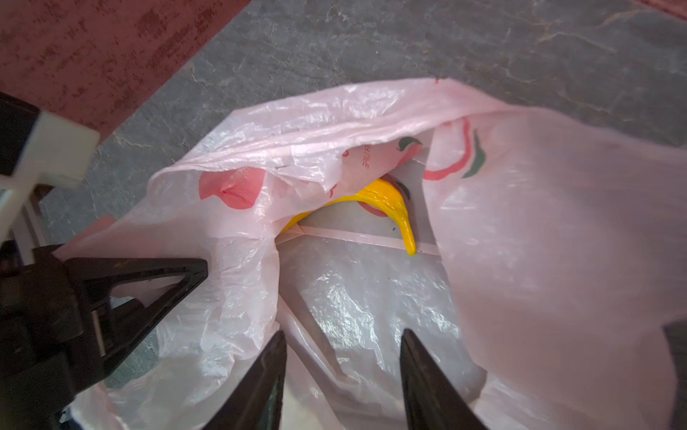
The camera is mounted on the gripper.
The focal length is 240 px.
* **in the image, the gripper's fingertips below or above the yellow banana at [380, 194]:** below
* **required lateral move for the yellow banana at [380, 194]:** right
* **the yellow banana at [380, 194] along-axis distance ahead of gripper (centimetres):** 16.1
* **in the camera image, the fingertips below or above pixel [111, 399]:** above
